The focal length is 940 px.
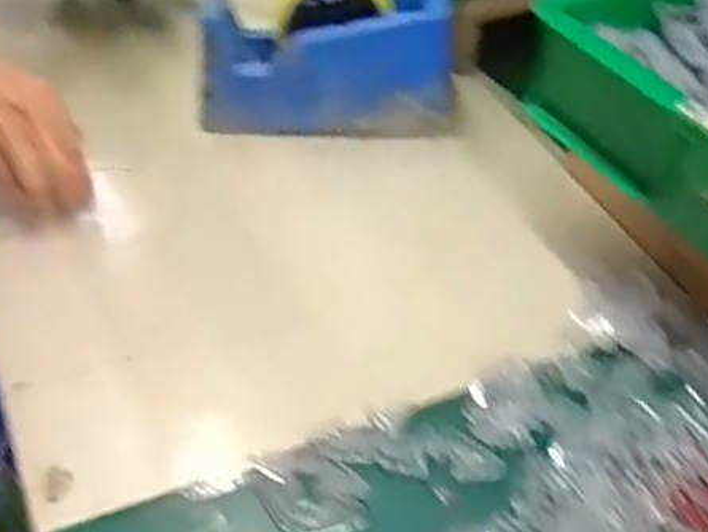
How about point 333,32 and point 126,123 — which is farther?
point 126,123

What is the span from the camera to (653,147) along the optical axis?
20.40 inches

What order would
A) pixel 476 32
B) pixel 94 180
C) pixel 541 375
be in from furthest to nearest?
1. pixel 476 32
2. pixel 94 180
3. pixel 541 375

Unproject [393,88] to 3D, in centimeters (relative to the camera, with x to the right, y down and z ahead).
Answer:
(3.0, -13.6, 72.9)

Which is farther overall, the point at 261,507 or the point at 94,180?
the point at 94,180

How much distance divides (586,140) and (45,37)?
0.569m

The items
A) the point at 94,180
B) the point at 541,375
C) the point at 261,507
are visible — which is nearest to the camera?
the point at 261,507

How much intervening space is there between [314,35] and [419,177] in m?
0.135

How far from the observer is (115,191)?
71.3 cm

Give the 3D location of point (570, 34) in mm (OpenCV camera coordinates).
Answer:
(119, -127, 527)

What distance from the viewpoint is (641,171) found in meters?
0.534

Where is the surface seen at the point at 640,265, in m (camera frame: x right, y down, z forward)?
(0.196, 0.000, 0.654)

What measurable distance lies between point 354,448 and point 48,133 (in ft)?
1.044

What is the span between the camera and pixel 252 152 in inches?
29.35

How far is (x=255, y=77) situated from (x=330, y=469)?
339 mm

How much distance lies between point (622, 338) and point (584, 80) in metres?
0.164

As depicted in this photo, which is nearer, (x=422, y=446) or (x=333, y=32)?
(x=422, y=446)

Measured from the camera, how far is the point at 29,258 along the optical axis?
65.9 centimetres

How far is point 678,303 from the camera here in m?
0.618

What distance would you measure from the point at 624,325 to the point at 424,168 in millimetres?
216

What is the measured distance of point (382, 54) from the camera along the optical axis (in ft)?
2.337

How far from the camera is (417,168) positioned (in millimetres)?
745

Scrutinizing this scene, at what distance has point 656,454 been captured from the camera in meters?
0.512
